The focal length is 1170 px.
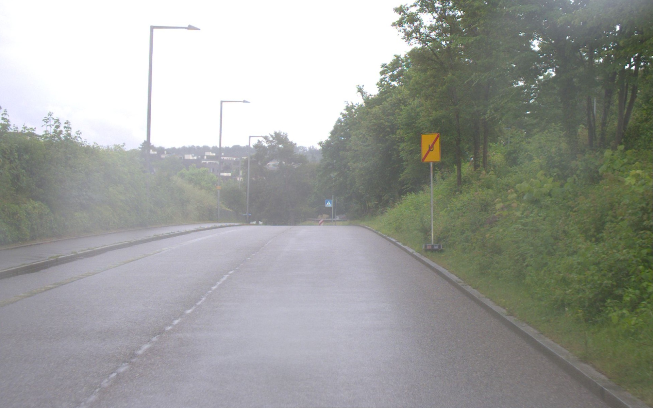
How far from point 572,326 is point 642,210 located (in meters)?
1.70

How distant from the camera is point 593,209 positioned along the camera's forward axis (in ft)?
50.0

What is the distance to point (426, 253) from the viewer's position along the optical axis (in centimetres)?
2583

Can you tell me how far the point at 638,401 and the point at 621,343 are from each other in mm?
2105

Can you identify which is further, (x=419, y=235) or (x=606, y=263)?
(x=419, y=235)

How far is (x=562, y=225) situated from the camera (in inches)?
680

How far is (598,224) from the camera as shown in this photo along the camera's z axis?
14.8m

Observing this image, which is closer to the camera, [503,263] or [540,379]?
[540,379]

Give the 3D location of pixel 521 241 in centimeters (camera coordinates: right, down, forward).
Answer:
(300, 63, 1772)

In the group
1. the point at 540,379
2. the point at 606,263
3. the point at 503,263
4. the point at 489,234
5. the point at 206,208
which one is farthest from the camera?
the point at 206,208

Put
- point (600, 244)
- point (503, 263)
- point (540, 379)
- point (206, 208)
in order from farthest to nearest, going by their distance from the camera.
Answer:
point (206, 208)
point (503, 263)
point (600, 244)
point (540, 379)

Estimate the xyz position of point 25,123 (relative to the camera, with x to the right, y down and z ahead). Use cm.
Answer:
(-819, -208, 3192)

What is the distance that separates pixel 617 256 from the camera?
39.4ft

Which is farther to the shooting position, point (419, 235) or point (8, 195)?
point (419, 235)

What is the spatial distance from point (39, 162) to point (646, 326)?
2352 cm

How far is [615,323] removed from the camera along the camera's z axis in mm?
11059

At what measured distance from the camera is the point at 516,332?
39.6 ft

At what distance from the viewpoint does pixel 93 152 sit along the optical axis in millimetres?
37313

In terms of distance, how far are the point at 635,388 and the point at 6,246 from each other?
62.6 feet

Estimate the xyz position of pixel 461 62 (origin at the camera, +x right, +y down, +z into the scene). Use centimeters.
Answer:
(412, -410, 3502)

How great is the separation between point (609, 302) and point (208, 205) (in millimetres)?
57530

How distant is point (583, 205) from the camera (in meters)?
17.5

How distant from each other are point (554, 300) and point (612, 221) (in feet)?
7.55
